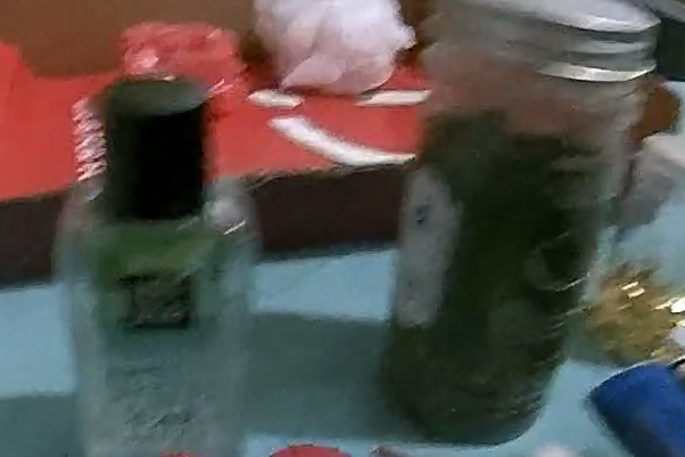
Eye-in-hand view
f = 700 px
Operator: Let's figure out how wide the black cap @ <151, 114> is.
a: 20 mm
b: 92 mm
c: 34 mm
d: 56 mm
Robot: a
Operator: The black cap @ <151, 114>: how long?
a: 30 mm
b: 209 mm
c: 57 mm
d: 109 mm
Robot: a
